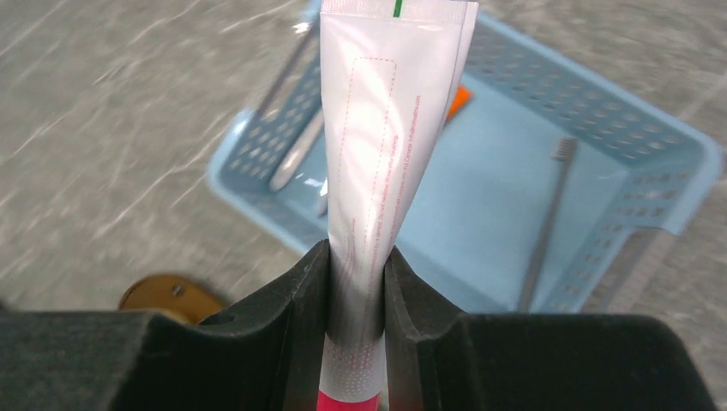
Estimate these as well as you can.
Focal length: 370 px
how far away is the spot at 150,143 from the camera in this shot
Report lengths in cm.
38.0 cm
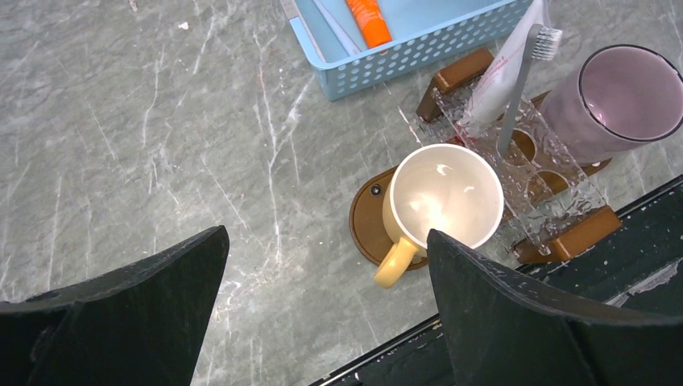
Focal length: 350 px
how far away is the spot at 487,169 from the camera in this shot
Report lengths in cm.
25.0 cm
